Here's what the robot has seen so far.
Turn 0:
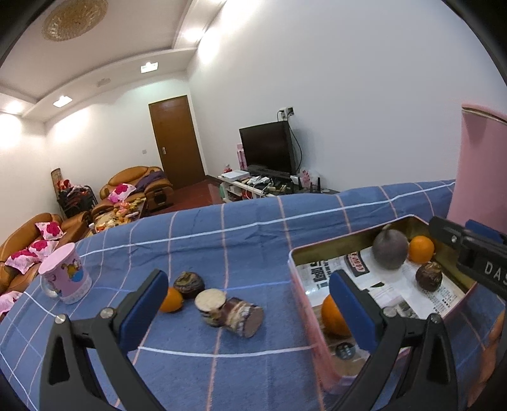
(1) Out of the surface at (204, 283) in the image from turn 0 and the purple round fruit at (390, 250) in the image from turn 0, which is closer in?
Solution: The purple round fruit at (390, 250) in the image from turn 0
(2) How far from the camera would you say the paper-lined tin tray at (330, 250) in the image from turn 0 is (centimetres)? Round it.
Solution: 21 cm
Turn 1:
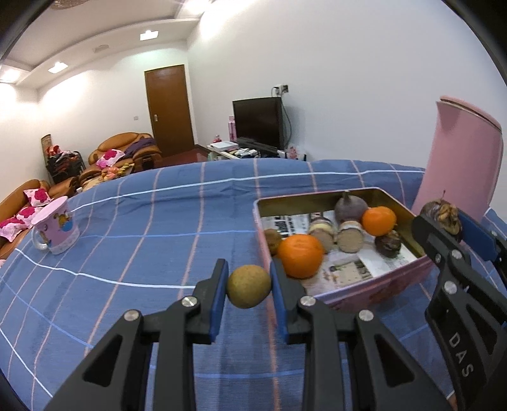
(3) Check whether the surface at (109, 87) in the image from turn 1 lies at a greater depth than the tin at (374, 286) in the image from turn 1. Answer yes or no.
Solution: Yes
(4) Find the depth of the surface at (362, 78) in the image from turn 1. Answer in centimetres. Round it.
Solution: 77 cm
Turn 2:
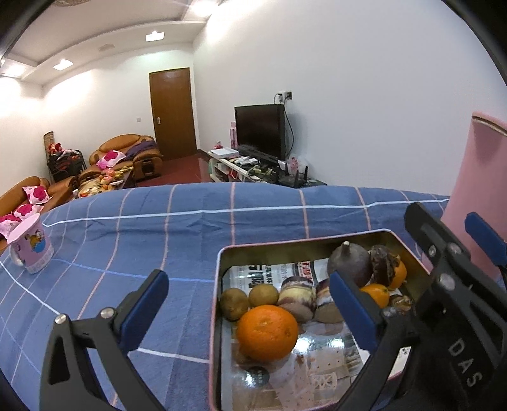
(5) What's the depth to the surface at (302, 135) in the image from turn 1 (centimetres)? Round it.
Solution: 142 cm
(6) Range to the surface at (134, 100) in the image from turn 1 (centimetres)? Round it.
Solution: 299 cm
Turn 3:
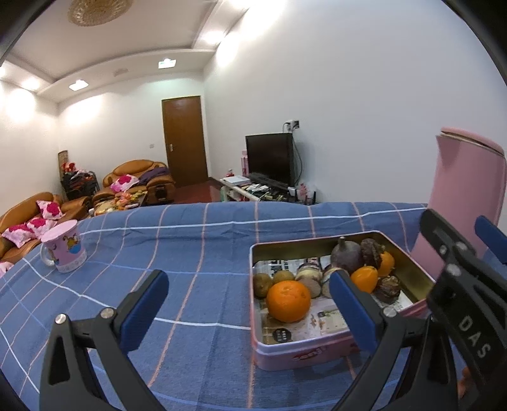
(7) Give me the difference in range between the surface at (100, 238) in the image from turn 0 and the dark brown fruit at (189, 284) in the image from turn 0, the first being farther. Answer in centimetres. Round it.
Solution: 11 cm
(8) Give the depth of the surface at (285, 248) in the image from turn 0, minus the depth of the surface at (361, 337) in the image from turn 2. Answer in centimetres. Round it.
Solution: 19 cm
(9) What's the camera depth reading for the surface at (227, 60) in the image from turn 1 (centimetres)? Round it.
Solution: 191 cm
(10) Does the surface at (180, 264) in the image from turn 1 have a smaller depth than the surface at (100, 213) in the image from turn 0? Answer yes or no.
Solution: Yes
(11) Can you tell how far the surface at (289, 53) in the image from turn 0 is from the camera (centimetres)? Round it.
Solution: 112 cm
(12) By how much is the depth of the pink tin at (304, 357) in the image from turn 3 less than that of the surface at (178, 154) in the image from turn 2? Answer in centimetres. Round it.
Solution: 388 cm
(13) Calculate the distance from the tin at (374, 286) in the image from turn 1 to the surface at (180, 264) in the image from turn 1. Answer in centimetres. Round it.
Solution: 20 cm
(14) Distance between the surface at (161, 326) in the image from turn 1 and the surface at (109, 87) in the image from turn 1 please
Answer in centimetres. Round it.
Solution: 460 cm
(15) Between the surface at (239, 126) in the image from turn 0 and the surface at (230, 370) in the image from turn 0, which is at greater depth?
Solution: The surface at (239, 126) in the image from turn 0
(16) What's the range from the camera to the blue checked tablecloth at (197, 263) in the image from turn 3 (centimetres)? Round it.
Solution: 29 cm
